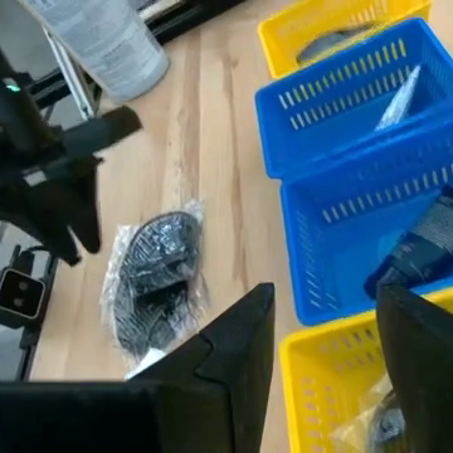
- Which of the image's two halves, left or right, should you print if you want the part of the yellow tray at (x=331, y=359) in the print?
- right
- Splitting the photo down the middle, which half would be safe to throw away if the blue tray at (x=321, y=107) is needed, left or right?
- left
